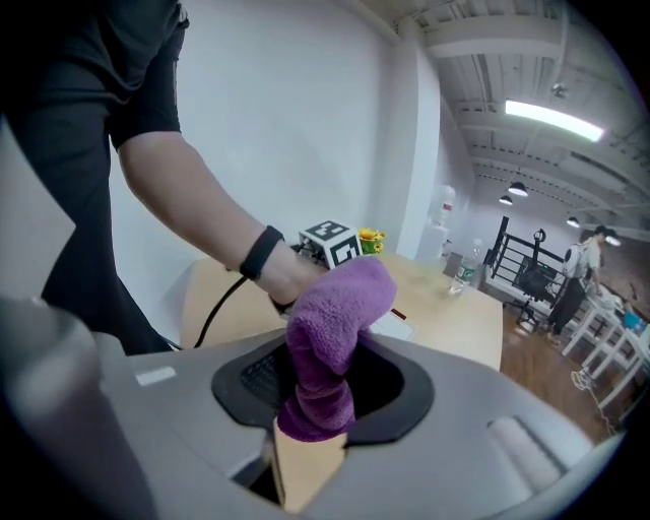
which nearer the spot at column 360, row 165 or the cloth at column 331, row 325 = the cloth at column 331, row 325
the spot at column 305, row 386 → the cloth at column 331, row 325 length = 2.1 in
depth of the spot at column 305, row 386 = 3.3 in
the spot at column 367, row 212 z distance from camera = 47.9 in
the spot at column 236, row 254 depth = 7.0 in
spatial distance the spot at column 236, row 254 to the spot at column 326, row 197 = 33.5 in
